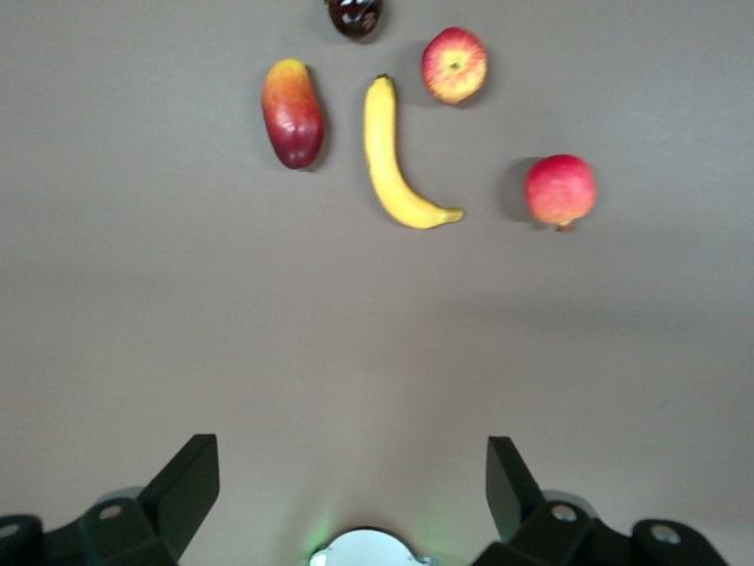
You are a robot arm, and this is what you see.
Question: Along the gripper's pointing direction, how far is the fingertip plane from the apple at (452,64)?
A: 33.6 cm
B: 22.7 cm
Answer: A: 33.6 cm

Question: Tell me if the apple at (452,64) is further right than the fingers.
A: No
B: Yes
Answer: B: Yes

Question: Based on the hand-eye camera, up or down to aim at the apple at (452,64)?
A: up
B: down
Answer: A: up

